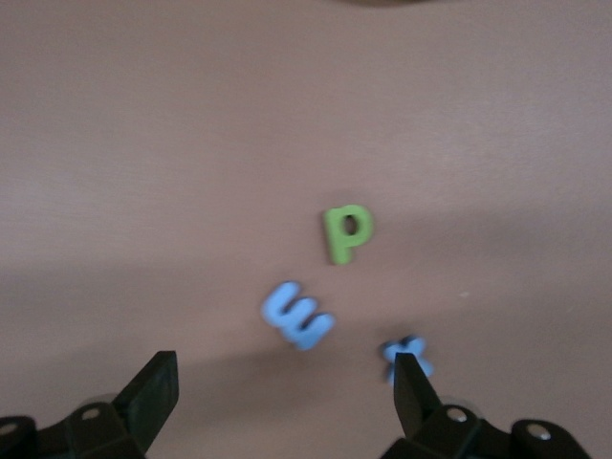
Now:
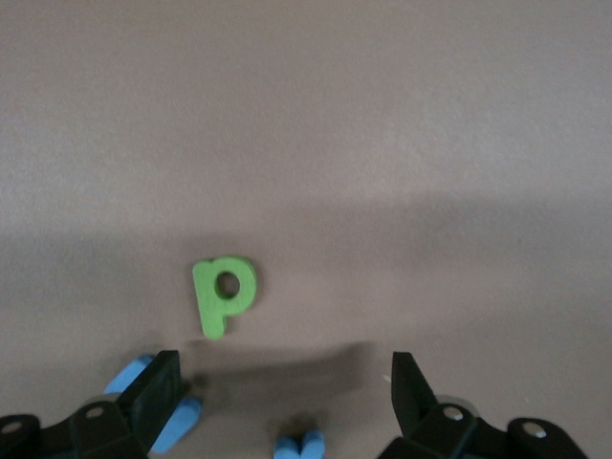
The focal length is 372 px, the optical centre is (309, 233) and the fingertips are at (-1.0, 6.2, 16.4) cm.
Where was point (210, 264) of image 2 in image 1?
[338, 210]
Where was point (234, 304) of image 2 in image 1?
[354, 239]
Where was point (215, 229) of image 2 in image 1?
[338, 187]
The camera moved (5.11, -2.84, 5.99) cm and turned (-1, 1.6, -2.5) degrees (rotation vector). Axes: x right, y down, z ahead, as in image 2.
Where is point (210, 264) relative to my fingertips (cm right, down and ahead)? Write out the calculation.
Same point in image 1: (338, 210)
Lens distortion: small
Without the rotation = (338, 210) rotated by (1, -1.6, 2.5) degrees = (329, 205)
Shift in x = 329 - 210 = 119 px
Pixels from centre = 329 - 309 = 20 px
Depth = (focal length · move right - pixels from centre · move ahead) / shift = (372 · 5.11 - 20 · 5.99) / 119 = (1900.92 - 119.8) / 119 = 1781.12 / 119 = 15.0 cm
Right of the camera = (x - centre x) · depth / focal length = (210 - 309) · 15.0 / 372 = -4.0 cm
Down from the camera = (y - centre y) · depth / focal length = (264 - 233) · 15.0 / 372 = 1.2 cm
Offset = (right, down, depth) - fingertips = (-4.0, 1.2, 15.0) - (-1.0, 6.2, 16.4) = (-3.0, -5.0, -1.4) cm
Would closing now pinch that exact spot? no
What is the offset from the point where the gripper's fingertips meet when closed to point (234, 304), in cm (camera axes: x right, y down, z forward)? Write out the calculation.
Same point in image 1: (354, 239)
Lens distortion: small
Without the rotation = (354, 239) rotated by (1, -1.6, 2.5) degrees = (343, 234)
Shift in x = 343 - 234 = 109 px
Pixels from centre = 343 - 309 = 34 px
Depth = (focal length · move right - pixels from centre · move ahead) / shift = (372 · 5.11 - 34 · 5.99) / 109 = (1900.92 - 203.66) / 109 = 1697.26 / 109 = 15.6 cm
Right of the camera = (x - centre x) · depth / focal length = (234 - 309) · 15.6 / 372 = -3.1 cm
Down from the camera = (y - centre y) · depth / focal length = (304 - 233) · 15.6 / 372 = 3.0 cm
Offset = (right, down, depth) - fingertips = (-3.1, 3.0, 15.6) - (-1.0, 6.2, 16.4) = (-2.1, -3.2, -0.8) cm
Would closing now pinch that exact spot? no
